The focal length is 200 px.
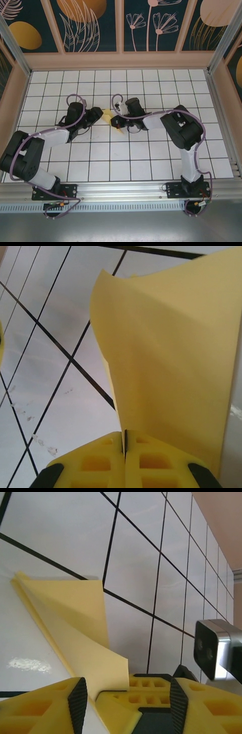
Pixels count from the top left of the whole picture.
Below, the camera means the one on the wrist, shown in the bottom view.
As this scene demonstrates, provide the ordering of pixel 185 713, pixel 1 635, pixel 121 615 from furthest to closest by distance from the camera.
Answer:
pixel 121 615 > pixel 1 635 > pixel 185 713

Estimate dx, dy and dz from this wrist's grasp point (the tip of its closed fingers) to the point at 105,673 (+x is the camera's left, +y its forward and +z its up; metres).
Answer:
(0.016, 0.067, -0.014)

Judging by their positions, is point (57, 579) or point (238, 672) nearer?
point (238, 672)

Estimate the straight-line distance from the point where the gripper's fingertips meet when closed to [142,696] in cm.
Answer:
7.2

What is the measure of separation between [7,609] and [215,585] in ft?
1.670

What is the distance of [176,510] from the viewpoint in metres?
0.353

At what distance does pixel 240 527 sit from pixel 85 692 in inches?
24.17

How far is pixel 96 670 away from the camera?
16.0 centimetres

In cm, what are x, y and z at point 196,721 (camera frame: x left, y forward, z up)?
(-2.4, 6.1, -3.4)

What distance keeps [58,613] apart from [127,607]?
0.092 meters

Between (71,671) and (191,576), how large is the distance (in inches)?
12.22

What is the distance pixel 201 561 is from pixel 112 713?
1.298ft

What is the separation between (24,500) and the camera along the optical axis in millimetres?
147

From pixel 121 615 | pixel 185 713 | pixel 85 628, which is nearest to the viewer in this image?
pixel 185 713

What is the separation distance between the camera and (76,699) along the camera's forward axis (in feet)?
0.263

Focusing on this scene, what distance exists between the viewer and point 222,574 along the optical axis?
0.581 m

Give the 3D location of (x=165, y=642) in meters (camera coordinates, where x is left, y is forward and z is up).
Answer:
(-0.067, 0.295, -0.044)

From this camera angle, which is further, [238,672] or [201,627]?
[201,627]

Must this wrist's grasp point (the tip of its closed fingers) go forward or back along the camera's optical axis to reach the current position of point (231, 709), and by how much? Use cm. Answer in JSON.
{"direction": "back", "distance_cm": 2.7}

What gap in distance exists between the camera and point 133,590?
24.2cm

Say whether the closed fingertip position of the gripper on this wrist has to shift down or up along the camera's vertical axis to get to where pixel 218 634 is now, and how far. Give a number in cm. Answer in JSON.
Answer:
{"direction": "up", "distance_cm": 1.9}

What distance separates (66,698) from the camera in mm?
71

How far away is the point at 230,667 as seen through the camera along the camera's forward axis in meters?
0.145

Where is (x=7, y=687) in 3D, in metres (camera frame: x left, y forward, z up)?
(0.074, 0.131, -0.049)

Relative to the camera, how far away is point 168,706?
0.485ft

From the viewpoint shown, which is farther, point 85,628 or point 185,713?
point 85,628

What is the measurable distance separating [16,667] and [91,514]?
0.154 m
